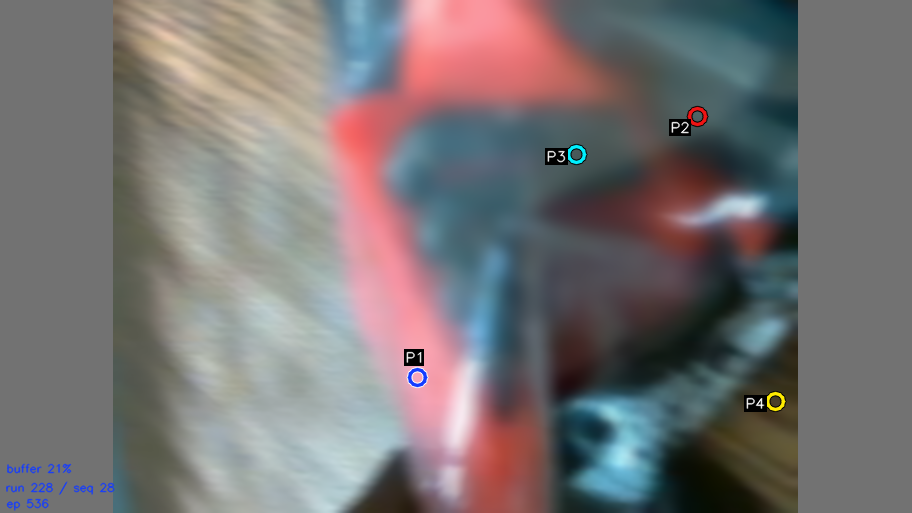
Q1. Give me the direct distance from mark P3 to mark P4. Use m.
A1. 0.039 meters

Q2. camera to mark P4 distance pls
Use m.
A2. 0.093 meters

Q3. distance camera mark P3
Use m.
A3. 0.076 meters

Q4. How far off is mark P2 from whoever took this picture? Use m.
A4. 0.069 meters

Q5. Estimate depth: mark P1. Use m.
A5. 0.087 meters

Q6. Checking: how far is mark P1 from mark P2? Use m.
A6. 0.037 meters

